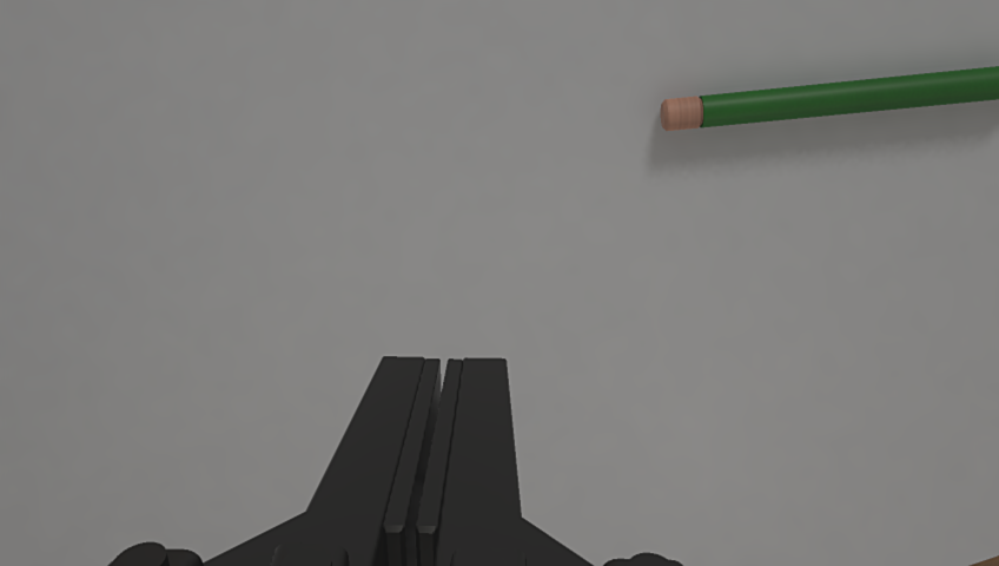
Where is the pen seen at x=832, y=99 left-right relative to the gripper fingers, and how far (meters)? Right: 0.100 meters.
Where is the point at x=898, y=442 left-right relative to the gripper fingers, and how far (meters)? Right: 0.150 meters.
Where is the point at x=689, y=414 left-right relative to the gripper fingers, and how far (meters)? Right: 0.075 meters.
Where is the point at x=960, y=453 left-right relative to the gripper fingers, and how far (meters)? Right: 0.173 meters.
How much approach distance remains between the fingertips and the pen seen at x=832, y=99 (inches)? 4.2 inches.
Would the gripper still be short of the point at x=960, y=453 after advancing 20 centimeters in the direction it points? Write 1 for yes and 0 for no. 0
